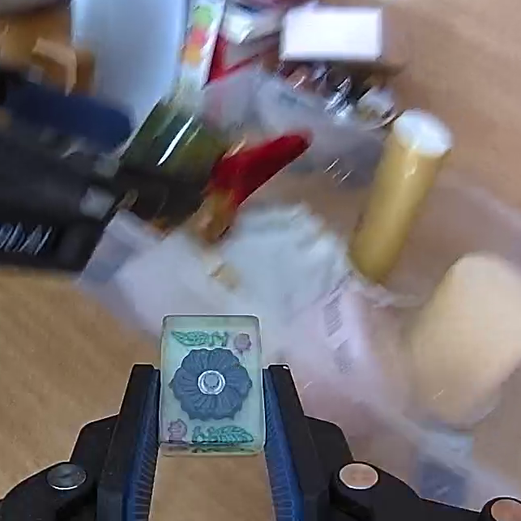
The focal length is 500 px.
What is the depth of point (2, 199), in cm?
9.4
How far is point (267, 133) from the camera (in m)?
0.340
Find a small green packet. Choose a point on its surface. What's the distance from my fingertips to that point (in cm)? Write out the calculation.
Where the fingertips would meet: pixel (209, 396), depth ≈ 12.9 cm
Small green packet: pixel (211, 358), depth ≈ 12.4 cm
Forward = object depth - fingertip depth = 12.4 - 12.9 = -0.5 cm
Right of the fingertips ≈ 0.0 cm
Down from the fingertips ≈ -1.1 cm
Total distance = sqrt(forward^2 + right^2 + down^2) = sqrt((-0.5)^2 + 0.0^2 + (-1.1)^2) = 1.2 cm
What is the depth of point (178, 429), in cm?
11.7
